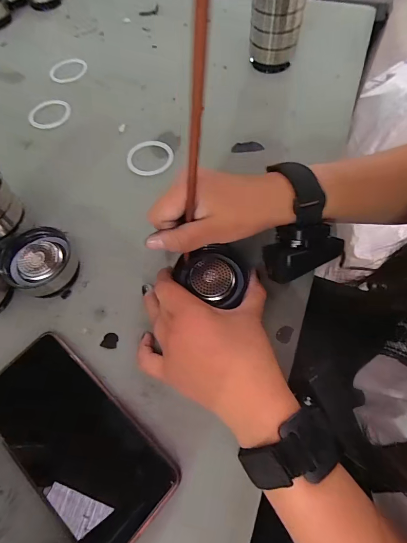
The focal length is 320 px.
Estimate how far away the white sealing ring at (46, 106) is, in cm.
43.6
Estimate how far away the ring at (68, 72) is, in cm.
47.4
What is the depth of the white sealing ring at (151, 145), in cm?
38.2
